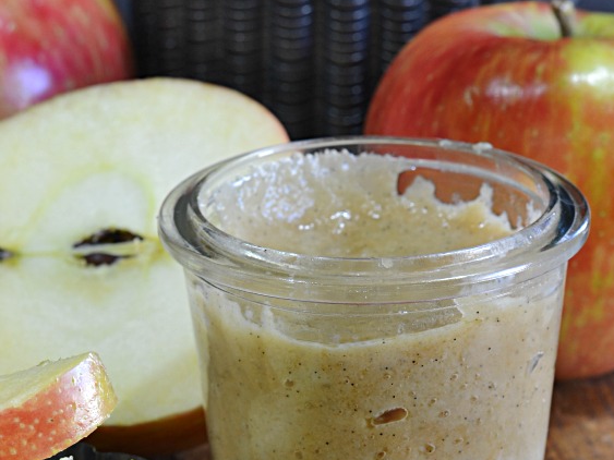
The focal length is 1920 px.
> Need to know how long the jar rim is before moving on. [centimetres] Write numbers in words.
seven centimetres
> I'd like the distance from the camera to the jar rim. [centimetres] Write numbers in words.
twenty-nine centimetres
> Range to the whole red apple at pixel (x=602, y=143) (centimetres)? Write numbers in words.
thirty-seven centimetres
